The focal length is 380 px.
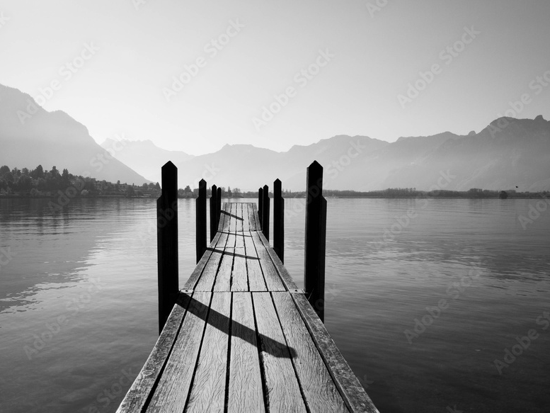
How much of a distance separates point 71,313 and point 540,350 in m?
10.9

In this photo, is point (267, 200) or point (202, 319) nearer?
point (202, 319)

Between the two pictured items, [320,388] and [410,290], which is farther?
[410,290]

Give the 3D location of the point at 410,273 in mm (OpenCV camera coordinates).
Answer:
(5313, 2682, 15688)

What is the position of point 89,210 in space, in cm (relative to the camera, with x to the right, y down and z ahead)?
(-3405, 71, 6754)

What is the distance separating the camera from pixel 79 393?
18.9 feet

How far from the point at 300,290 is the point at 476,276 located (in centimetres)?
1179

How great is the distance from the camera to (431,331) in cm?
924

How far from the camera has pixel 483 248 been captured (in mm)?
23444

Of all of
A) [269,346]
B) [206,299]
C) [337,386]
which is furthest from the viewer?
[206,299]

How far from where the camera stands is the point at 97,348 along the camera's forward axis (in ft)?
24.7

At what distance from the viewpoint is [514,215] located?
59188 mm

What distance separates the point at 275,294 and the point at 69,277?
11.0 m

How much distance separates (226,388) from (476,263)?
18075mm

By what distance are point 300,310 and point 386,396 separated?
225 cm

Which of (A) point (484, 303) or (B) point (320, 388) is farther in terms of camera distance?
(A) point (484, 303)

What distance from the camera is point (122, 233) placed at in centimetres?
2924

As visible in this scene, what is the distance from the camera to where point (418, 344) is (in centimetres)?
835

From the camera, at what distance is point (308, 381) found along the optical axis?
3.33m

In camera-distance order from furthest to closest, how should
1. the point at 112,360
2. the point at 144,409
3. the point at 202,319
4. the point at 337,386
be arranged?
the point at 112,360 > the point at 202,319 > the point at 337,386 > the point at 144,409

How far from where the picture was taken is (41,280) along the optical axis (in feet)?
43.4

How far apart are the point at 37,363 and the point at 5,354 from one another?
914mm

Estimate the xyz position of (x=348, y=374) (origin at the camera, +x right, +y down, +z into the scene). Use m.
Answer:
(0.63, 1.46, 3.40)
